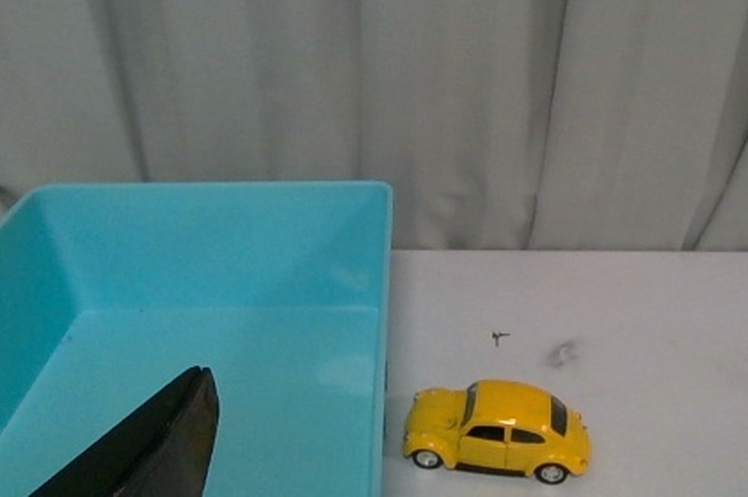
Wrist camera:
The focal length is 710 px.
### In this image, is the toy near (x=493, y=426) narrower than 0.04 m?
No

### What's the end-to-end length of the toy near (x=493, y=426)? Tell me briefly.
Around 0.101 m long.

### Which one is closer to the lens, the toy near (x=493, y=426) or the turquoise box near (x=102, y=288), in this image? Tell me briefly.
Should be the toy.

